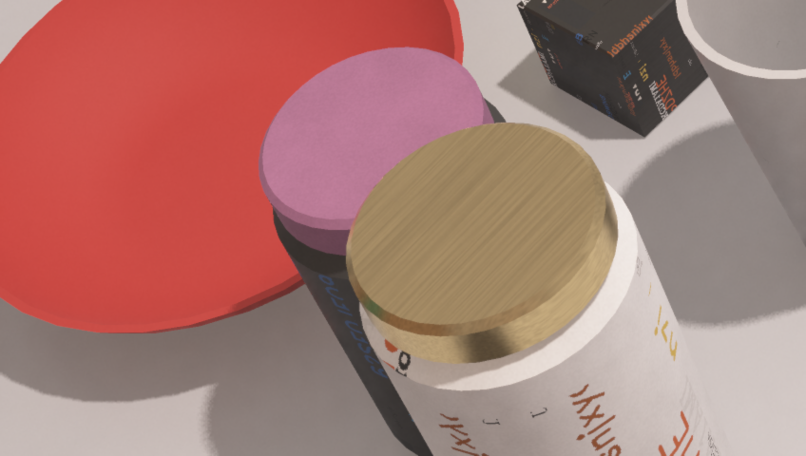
Looking through the camera, the jar at (523, 305) is about 648 millimetres away.
Measured point to point, the bowl at (165, 150) and the jar at (523, 305) are 310 millimetres apart.
The camera is separated from the surface at (16, 417) by 885 millimetres.
The depth of the bowl at (165, 150) is 935 millimetres.
